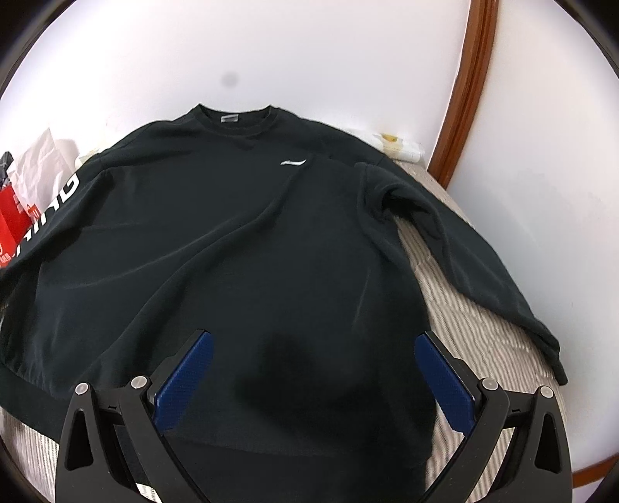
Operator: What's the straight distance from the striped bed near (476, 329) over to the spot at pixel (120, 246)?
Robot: 16.9 inches
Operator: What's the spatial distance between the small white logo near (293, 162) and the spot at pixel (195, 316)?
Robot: 12.3 inches
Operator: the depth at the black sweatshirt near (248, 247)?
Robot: 9.2 inches
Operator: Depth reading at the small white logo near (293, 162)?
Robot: 15.5 inches
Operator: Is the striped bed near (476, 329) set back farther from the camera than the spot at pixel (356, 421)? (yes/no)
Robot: Yes
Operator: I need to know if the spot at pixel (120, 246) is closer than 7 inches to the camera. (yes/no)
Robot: No
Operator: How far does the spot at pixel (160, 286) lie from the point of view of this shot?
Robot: 7.4 inches
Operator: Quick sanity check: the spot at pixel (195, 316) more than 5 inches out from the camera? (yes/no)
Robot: Yes
